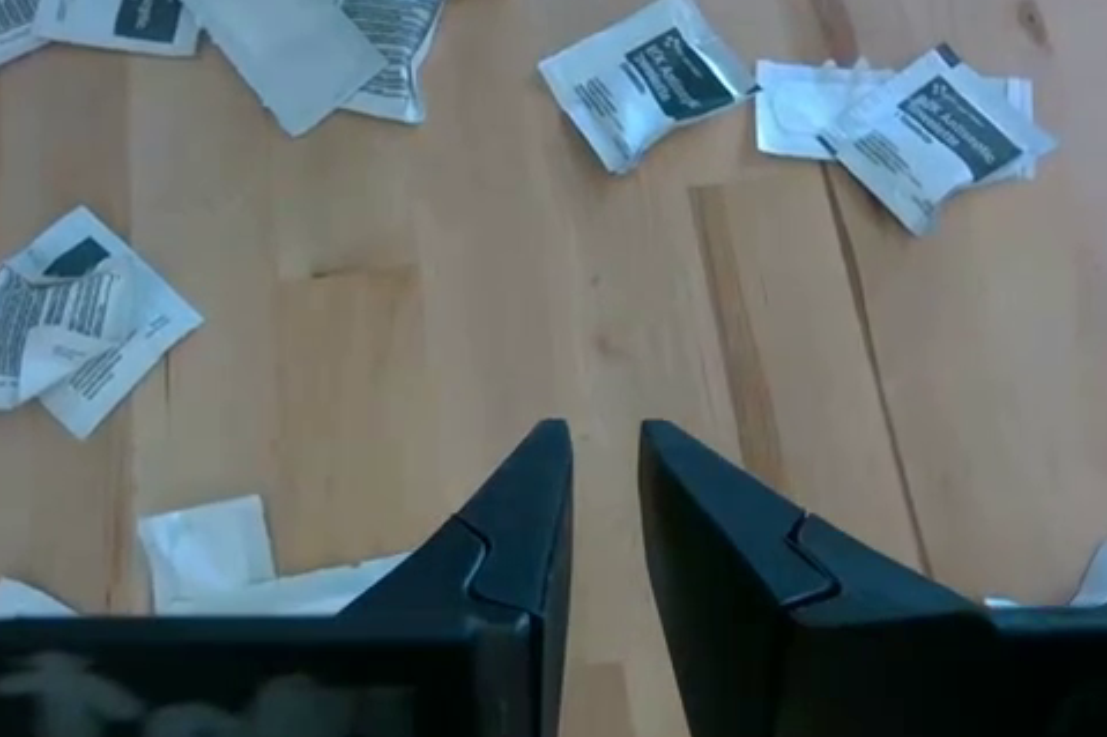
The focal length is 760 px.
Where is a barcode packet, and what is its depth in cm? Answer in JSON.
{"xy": [652, 75], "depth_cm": 24.6}
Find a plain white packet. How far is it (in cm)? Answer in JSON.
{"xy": [303, 56], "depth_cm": 24.9}
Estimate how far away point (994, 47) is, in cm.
25.0
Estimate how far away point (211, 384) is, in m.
0.224
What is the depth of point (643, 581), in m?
0.210
